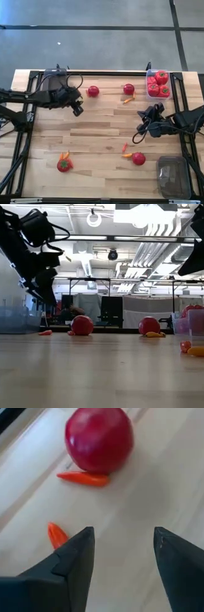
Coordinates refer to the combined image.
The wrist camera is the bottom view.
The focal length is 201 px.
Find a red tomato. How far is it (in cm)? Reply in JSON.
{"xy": [99, 435], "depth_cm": 17.1}
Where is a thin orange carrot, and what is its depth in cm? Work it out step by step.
Pixel: (83, 479)
Edges: (57, 474), (109, 482)
Size in pixels = sqrt((109 - 57)**2 + (482 - 474)**2) = 53 px
True size ~ 5.7 cm
Depth = focal length * true size / size in pixels = 201 * 5.7 / 53 = 21.6 cm
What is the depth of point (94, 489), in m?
0.213
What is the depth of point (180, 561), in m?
0.075
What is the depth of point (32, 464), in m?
0.233
